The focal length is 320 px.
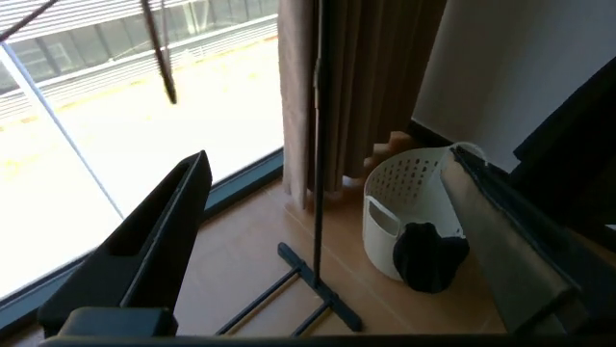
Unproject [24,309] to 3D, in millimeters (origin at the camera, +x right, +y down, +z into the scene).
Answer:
(-1016, 490, 1131)

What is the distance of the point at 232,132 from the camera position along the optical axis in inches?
53.33

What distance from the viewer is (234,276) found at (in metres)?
1.186

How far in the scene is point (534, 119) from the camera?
1.258 metres

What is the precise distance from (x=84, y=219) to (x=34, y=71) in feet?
1.941

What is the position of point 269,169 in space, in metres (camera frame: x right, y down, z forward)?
(-0.166, -0.025, 1.489)

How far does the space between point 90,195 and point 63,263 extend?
0.345 meters

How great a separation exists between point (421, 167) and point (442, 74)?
1.802 feet

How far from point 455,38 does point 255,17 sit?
2.858ft

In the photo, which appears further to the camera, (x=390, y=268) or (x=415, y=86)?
(x=415, y=86)

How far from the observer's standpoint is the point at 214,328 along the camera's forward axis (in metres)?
1.056

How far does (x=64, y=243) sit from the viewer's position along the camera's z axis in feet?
4.000

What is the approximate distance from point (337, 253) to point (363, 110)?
580mm

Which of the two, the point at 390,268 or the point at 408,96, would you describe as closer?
the point at 390,268

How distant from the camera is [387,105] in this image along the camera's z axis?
1.501 m

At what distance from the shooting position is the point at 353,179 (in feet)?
5.044

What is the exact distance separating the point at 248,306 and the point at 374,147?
104.5cm

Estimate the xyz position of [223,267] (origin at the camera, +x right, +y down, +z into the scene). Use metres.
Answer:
(-0.313, 0.357, 1.207)

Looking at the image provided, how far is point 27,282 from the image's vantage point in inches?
47.60

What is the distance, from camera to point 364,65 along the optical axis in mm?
1112
